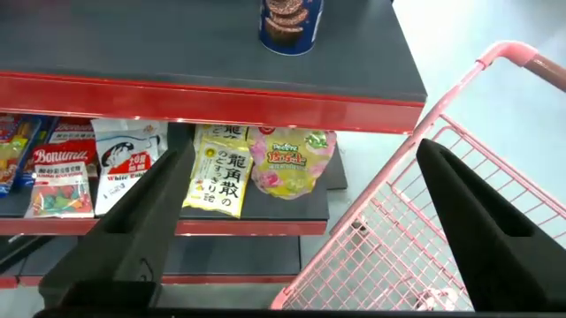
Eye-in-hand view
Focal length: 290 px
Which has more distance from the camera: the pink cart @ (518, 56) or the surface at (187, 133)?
the surface at (187, 133)
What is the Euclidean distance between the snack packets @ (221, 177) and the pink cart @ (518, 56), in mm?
~611 mm
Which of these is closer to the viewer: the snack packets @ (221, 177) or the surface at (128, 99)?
the surface at (128, 99)
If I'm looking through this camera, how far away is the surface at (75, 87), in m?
~0.269 m
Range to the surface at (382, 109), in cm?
~31.0 cm
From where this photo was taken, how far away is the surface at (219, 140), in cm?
~70.9 cm
